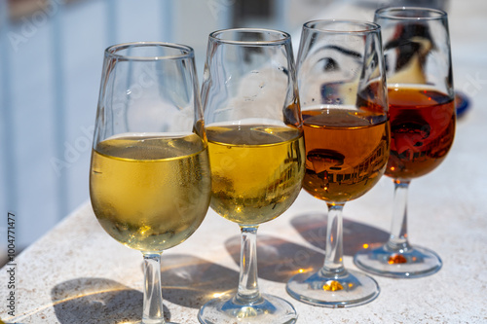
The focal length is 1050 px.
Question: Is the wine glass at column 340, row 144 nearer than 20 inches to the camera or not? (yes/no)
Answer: no

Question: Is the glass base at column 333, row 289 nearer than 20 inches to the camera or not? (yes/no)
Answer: no

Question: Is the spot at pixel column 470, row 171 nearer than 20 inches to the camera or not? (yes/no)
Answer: no

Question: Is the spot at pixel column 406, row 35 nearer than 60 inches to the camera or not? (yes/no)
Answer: yes

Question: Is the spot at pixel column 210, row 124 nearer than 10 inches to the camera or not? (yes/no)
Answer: no

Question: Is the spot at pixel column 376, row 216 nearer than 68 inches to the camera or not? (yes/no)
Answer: yes

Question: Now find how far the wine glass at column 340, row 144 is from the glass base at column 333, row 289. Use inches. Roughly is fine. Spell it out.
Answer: four inches

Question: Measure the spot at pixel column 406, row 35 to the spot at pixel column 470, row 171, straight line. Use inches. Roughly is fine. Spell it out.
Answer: eight inches

